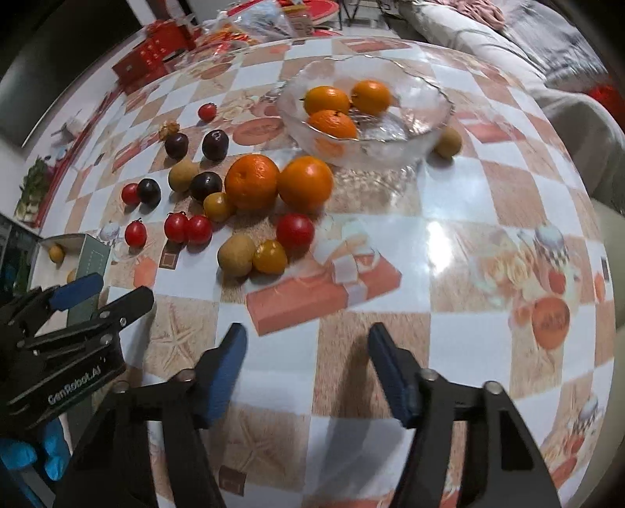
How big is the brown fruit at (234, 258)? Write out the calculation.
Real size ≈ 2.6 cm
Edges: (231, 276), (239, 233)
Size in pixels = √((239 - 231)² + (276 - 233)²) = 44 px
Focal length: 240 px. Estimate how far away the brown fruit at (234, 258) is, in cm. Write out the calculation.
Depth = focal length × real size / size in pixels = 240 × 2.6 / 44 = 14.2 cm
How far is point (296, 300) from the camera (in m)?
0.142
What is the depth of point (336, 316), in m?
0.136
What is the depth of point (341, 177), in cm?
16.4
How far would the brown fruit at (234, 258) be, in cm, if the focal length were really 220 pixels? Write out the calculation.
Depth = focal length × real size / size in pixels = 220 × 2.6 / 44 = 13.0 cm
